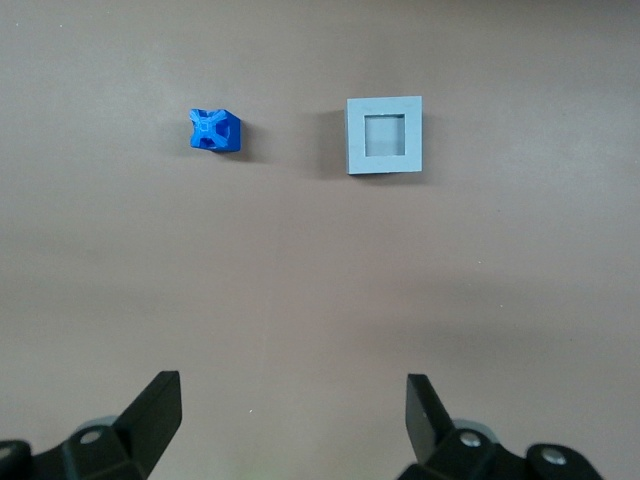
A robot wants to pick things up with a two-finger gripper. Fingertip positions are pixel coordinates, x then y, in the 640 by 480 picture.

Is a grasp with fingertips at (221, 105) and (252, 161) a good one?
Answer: No

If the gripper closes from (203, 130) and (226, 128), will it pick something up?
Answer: No

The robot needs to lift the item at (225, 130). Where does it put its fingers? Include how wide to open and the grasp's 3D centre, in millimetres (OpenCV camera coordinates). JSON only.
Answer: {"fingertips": [[186, 130], [244, 128]], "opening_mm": 77, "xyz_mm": [-144, -146, 505]}

